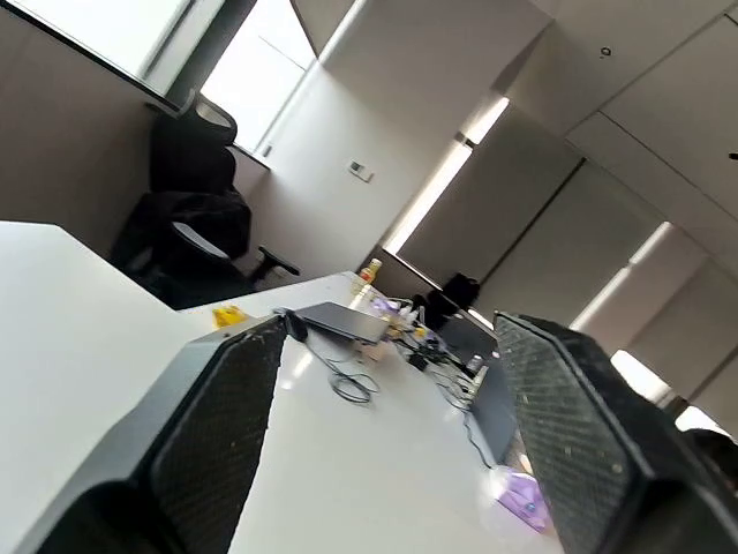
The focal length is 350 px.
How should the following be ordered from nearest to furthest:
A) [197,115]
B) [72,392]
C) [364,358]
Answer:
[72,392] < [364,358] < [197,115]

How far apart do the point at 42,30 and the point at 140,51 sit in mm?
561

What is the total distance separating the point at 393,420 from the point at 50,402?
0.56 m

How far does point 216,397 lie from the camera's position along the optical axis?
65 mm

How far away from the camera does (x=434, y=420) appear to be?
0.89 metres

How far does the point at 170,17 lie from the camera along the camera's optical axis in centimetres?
132.6

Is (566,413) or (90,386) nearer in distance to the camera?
(566,413)

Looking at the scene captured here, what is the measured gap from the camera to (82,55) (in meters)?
0.94

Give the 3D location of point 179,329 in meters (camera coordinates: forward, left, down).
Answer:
(0.508, 0.293, 0.043)

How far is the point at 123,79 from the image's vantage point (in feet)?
3.53

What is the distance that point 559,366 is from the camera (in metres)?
0.07

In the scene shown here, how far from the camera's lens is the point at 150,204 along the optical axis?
1.19m

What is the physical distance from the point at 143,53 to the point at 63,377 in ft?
5.05

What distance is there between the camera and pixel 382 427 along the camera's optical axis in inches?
26.37

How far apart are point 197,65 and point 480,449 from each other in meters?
1.78

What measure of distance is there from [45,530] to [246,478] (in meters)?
0.04

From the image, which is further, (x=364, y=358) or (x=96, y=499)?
(x=364, y=358)

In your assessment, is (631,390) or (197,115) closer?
(631,390)

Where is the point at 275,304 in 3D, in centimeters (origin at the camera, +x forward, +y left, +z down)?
(84.0, 25.7, 1.0)

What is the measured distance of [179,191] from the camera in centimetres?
132.0

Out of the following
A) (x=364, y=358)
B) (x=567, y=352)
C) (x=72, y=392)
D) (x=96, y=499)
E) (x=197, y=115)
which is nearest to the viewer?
(x=96, y=499)

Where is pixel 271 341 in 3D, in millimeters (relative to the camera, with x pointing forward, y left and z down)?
(90, 28, 11)

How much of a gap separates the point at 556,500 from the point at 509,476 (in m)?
0.79
